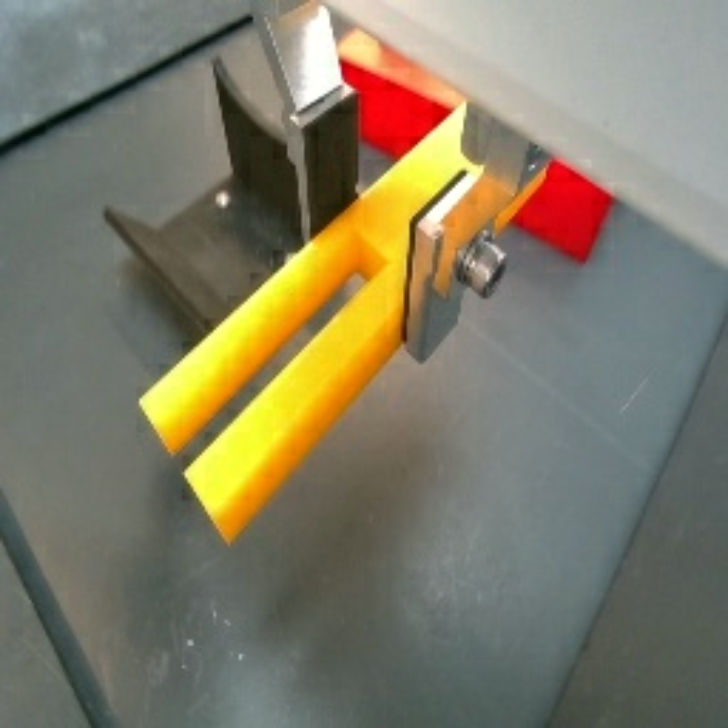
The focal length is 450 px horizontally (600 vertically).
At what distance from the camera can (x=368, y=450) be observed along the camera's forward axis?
0.25 m

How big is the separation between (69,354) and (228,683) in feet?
0.62

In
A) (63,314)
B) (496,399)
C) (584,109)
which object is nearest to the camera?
(584,109)

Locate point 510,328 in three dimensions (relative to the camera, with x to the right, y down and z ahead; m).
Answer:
(0.101, -0.017, 0.288)

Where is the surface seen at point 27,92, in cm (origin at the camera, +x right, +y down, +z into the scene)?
(-28.8, -17.9, 38.5)

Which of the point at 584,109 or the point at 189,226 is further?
the point at 189,226

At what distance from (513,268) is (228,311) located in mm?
196

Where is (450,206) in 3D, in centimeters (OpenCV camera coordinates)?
(2.5, -3.1, 11.7)

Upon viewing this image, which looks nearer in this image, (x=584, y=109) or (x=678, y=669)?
(x=584, y=109)

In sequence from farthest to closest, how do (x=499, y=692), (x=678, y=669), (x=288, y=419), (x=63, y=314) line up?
(x=63, y=314)
(x=499, y=692)
(x=678, y=669)
(x=288, y=419)

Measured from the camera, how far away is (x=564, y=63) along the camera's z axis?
0.202ft

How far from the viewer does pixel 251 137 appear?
308mm

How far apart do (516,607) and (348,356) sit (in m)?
0.14

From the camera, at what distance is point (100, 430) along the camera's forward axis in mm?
254

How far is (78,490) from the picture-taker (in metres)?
0.24

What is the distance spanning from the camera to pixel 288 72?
0.14 meters

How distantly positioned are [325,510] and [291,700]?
2.65 inches

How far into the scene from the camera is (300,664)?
0.20 meters

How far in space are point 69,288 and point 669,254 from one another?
42.8cm

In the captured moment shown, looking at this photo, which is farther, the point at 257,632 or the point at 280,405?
the point at 257,632

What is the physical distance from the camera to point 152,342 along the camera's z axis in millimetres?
284

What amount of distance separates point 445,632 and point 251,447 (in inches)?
5.18

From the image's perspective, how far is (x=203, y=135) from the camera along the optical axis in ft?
1.29
